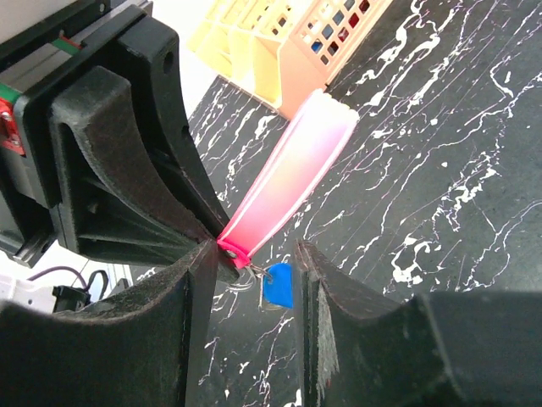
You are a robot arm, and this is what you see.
In this image, the pink strap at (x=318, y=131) sits on the gripper's right.
Measured from the fingertips, the blue key is 4 centimetres away.
